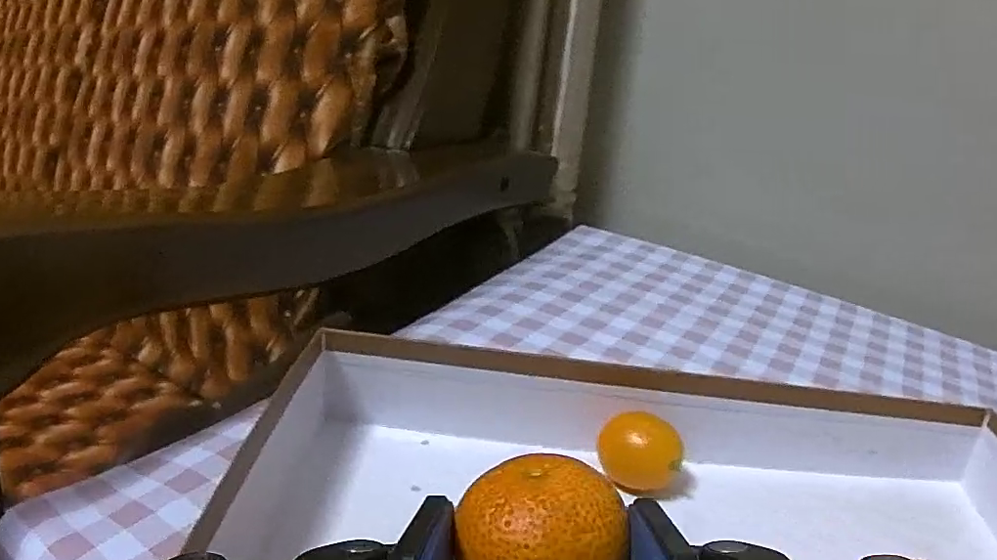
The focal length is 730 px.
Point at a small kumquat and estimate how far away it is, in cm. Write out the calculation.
Pixel: (641, 447)
Opposite edges: (597, 453), (684, 453)
Span in the image = 684 - 597 = 87 px
Physical span ~ 3.6 cm
Distance = focal length * physical span / span in the image = 730 * 3.6 / 87 = 30.2 cm
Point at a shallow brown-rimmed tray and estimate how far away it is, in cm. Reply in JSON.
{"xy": [641, 374], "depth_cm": 31.3}
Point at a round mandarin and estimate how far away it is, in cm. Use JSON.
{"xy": [533, 523], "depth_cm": 13.4}
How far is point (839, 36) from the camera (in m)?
0.545
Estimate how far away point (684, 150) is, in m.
0.647
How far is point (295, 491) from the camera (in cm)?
26.5
